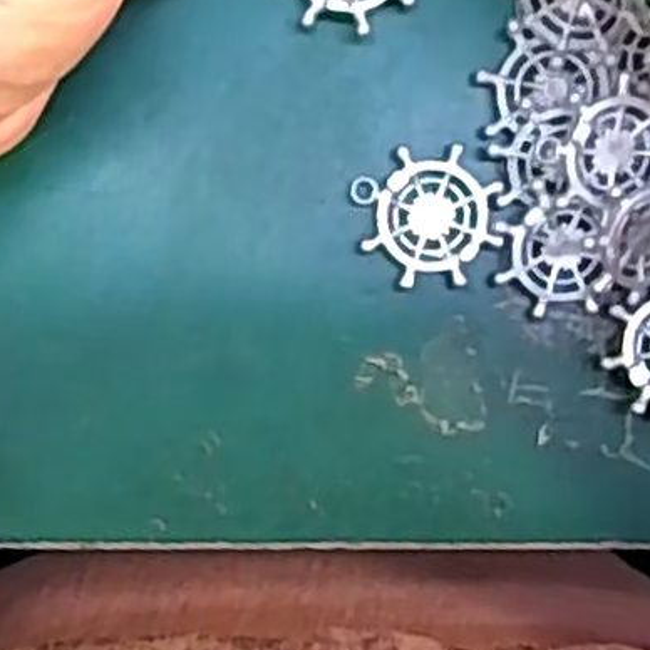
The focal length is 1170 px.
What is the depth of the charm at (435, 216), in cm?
26.8
